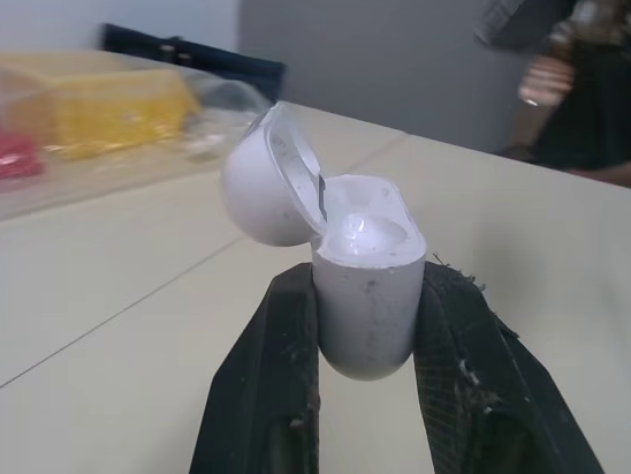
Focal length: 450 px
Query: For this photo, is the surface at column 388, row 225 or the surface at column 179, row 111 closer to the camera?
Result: The surface at column 388, row 225
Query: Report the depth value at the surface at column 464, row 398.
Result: About 6.0 centimetres
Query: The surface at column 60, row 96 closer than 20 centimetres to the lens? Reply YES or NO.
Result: NO
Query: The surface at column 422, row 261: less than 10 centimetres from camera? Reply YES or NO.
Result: YES
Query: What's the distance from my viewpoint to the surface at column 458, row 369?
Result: About 6.2 centimetres
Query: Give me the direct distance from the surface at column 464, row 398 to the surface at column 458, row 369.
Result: About 0.4 centimetres
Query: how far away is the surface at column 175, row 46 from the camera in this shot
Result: About 56.5 centimetres
